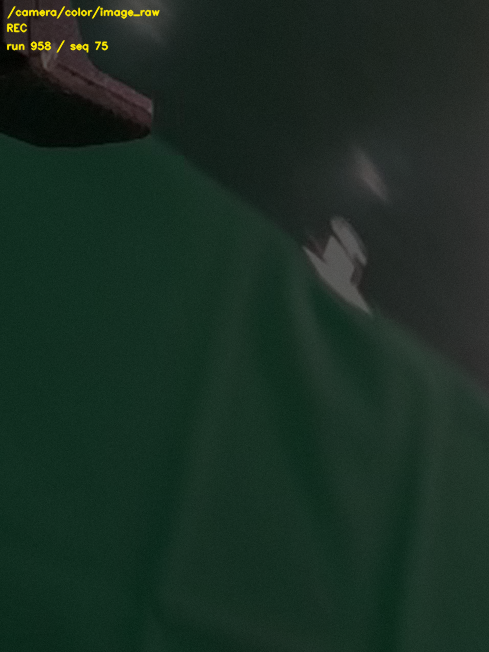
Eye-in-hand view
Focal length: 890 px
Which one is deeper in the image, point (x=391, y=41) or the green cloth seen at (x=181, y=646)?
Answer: Point (x=391, y=41)
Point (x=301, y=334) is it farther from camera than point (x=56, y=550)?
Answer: Yes
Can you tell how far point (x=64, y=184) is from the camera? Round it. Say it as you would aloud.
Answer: Fifty-nine centimetres
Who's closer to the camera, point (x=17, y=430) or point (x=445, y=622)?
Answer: Point (x=17, y=430)
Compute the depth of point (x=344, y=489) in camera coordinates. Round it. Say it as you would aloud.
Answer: Seventy-two centimetres
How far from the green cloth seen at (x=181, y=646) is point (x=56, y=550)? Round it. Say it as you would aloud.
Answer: Twelve centimetres
